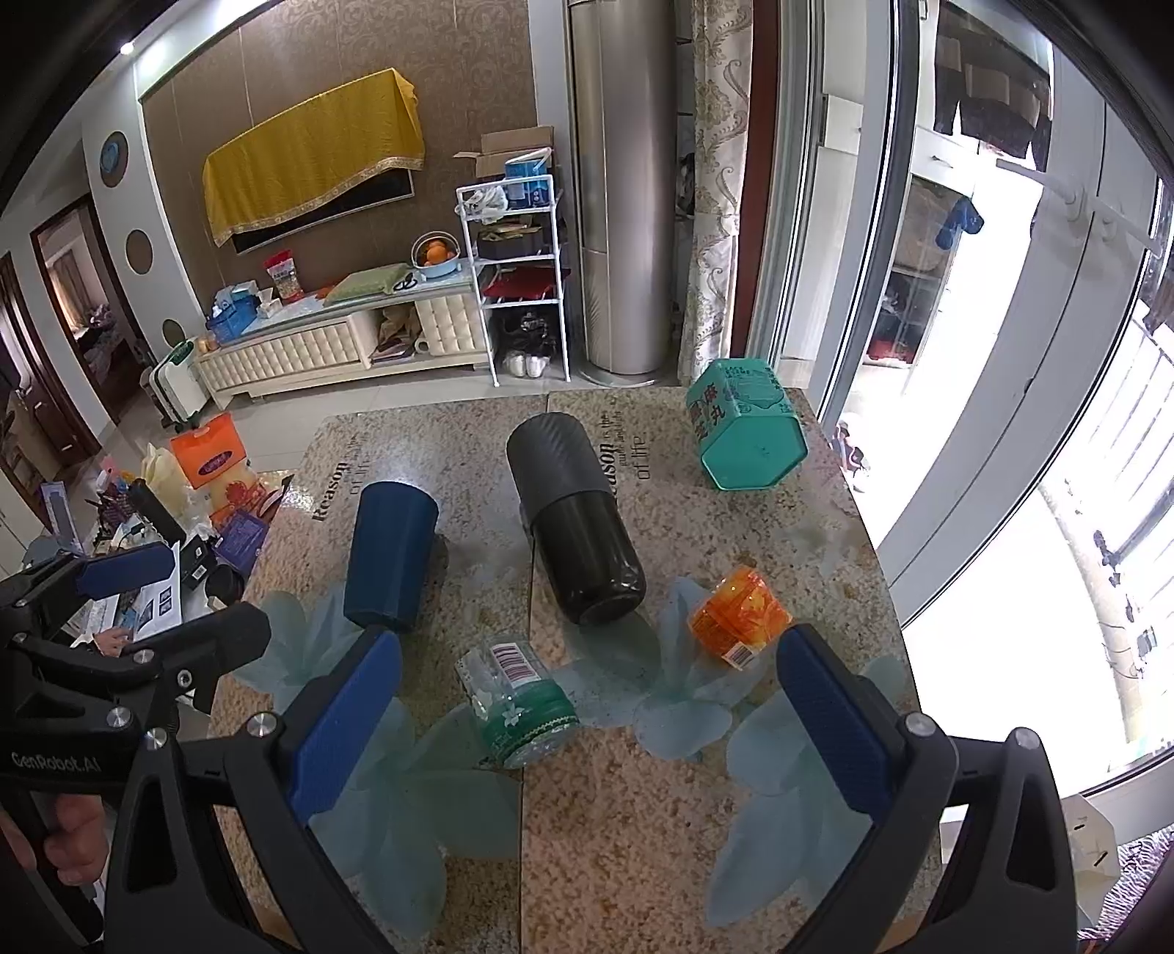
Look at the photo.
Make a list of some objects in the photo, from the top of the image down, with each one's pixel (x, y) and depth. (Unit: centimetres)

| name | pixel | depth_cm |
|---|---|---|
| cardboard box | [497, 147] | 131.3 |
| black tumbler bottle | [595, 572] | 31.4 |
| orange packaged snack | [742, 616] | 28.5 |

